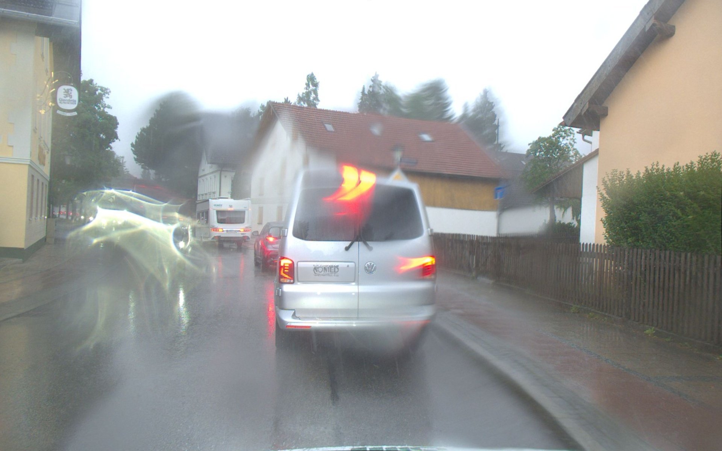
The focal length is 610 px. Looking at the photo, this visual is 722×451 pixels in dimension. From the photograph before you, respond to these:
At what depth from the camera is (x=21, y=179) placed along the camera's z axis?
59.1 ft

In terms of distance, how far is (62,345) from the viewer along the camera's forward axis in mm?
7682

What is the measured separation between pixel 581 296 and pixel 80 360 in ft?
24.9

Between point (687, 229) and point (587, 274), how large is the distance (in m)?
2.32

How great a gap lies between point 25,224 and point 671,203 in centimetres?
1740

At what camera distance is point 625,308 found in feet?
29.5

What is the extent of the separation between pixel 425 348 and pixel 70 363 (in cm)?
391

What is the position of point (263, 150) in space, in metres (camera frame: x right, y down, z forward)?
(-7.98, -5.21, 46.61)

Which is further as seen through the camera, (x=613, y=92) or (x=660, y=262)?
(x=613, y=92)

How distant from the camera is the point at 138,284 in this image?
18.4 m

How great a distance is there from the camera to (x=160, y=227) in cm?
1866

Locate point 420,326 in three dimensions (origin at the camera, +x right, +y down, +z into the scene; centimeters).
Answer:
(59, 109, 668)

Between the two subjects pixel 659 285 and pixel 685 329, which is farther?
pixel 659 285

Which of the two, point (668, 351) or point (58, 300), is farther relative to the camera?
point (58, 300)

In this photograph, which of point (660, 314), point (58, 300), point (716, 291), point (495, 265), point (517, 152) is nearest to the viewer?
point (716, 291)

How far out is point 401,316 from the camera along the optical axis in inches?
263

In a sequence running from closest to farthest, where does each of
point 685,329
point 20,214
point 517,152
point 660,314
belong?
point 685,329
point 660,314
point 20,214
point 517,152

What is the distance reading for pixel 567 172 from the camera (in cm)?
2823

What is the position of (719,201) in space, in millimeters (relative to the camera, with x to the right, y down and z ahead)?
(4197, -229, 7224)

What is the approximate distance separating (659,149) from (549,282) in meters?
4.17

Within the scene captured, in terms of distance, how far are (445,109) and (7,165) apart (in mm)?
13897

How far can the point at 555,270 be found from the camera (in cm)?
1117

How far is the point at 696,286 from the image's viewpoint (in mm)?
7483
